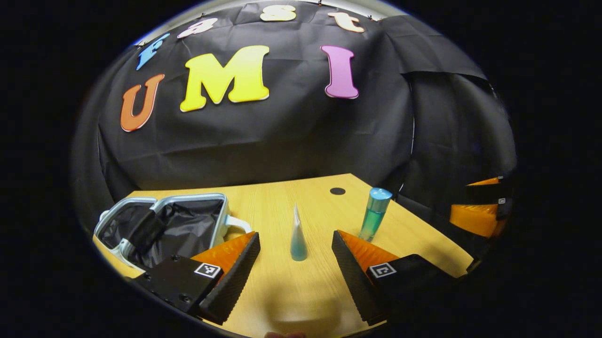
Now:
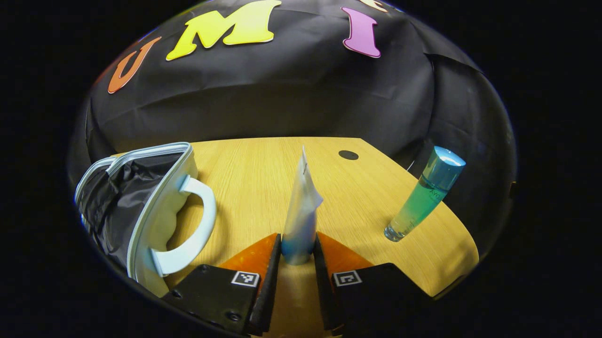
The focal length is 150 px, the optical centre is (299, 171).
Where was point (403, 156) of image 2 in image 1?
[393, 180]
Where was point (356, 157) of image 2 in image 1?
[344, 192]
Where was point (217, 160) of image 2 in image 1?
[240, 203]
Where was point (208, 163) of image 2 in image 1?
[233, 205]
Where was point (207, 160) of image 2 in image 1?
[232, 203]
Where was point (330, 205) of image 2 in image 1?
[322, 229]
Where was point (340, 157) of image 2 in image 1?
[331, 194]
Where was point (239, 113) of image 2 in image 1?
[251, 164]
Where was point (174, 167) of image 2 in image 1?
[219, 211]
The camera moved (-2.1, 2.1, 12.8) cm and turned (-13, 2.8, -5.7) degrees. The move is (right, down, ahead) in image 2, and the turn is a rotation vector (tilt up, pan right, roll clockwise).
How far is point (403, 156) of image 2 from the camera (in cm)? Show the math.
Match in image 1: (393, 180)
Lens distortion: too large to triangulate
Depth by eye ~ 49.1 cm
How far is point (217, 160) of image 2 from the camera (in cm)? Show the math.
Match in image 1: (240, 203)
Lens distortion: too large to triangulate
Depth by eye ~ 29.8 cm
